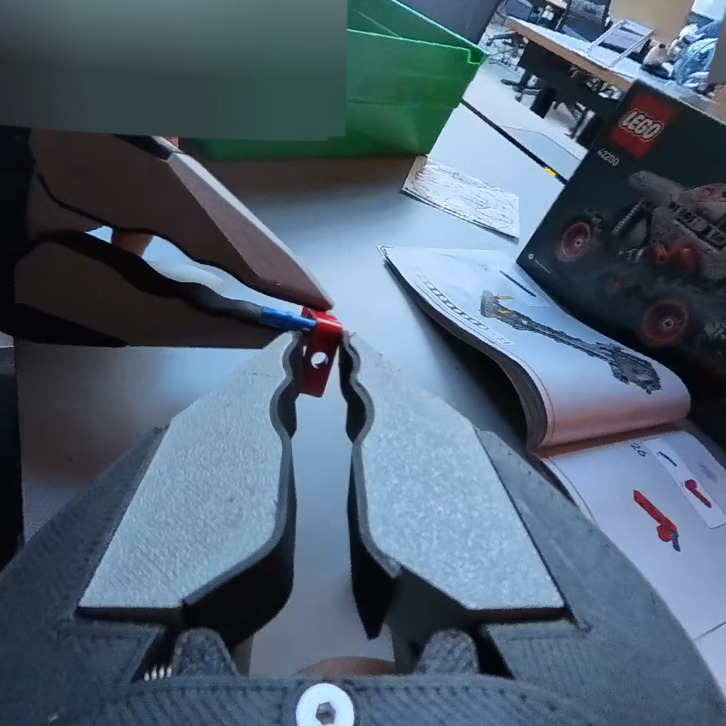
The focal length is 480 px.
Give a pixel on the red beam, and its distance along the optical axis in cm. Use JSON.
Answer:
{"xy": [320, 359], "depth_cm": 15.2}

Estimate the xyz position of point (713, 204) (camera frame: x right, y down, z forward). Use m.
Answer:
(0.205, -0.093, 0.311)

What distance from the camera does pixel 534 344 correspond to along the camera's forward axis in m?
0.297

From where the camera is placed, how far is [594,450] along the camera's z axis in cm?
27.3

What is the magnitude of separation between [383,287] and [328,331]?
192mm

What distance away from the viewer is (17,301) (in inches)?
6.10

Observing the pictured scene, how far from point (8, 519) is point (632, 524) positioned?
1.293 ft

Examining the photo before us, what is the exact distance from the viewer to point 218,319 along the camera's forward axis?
0.151 metres

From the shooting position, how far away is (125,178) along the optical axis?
13.9 cm

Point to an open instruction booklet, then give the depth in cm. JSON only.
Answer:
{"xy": [558, 355], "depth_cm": 29.1}

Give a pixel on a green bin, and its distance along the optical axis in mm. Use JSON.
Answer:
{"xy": [402, 75], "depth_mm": 429}

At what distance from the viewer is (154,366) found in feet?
0.719

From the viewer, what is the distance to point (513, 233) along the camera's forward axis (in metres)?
0.464

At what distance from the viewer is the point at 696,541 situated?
0.832ft

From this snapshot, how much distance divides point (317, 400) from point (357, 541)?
0.542ft

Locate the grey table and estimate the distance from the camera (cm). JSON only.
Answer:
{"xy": [370, 212], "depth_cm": 40.5}

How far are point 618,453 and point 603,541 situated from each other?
22.7 centimetres

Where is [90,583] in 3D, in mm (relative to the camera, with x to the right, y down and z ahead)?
(-38, 30, 62)

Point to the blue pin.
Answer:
(283, 319)
